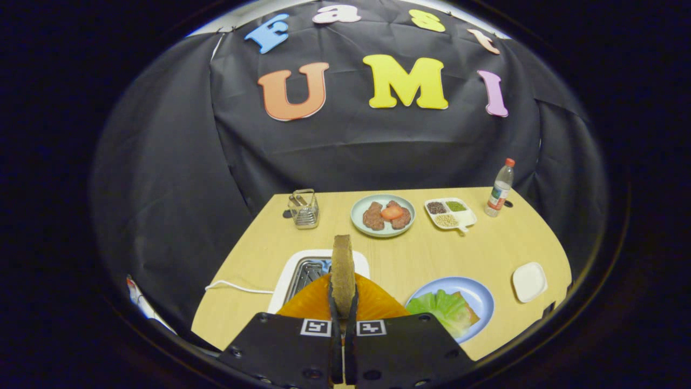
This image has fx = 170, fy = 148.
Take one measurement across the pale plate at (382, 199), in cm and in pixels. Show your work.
True size: about 20.3 cm
Edges: (351, 215), (415, 215)
Size in pixels = 415 - 351 = 64 px
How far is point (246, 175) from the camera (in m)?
0.768
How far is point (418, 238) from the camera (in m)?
0.445
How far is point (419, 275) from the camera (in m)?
0.340
